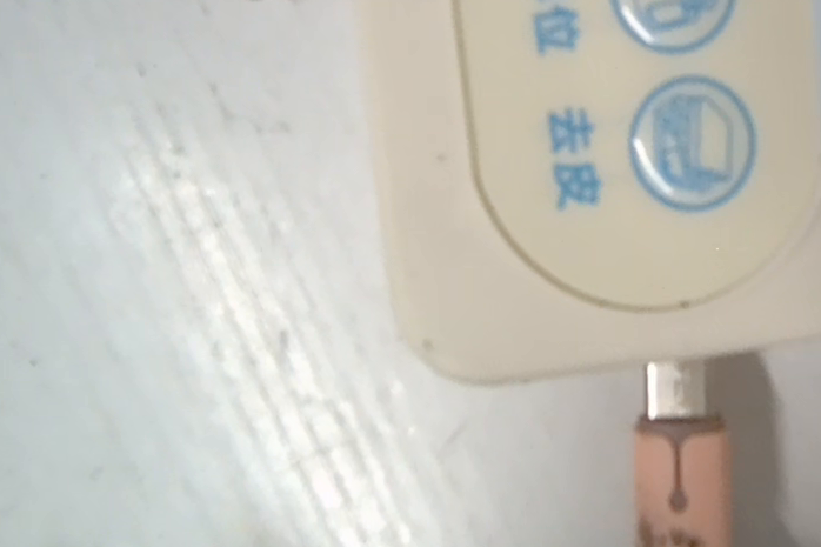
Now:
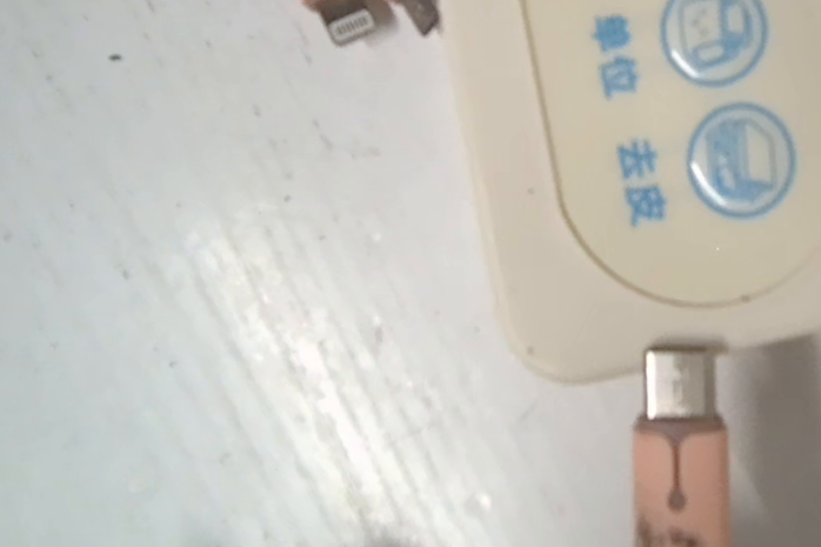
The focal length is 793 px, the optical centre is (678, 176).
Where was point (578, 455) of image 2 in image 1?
[512, 485]
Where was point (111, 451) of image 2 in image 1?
out of view
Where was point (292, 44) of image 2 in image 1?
out of view
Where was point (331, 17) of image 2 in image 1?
out of view
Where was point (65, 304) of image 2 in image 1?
out of view
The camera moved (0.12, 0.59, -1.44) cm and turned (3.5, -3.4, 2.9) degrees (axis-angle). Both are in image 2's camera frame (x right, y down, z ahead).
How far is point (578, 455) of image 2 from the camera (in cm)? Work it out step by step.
In image 1: (512, 485)
Lens distortion: small, but non-square pixels can throw off triangulation
Estimated depth ≈ 11.0 cm
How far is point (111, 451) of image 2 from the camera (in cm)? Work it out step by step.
In image 1: out of view, so can't triangulate
Estimated depth ≈ 11.3 cm
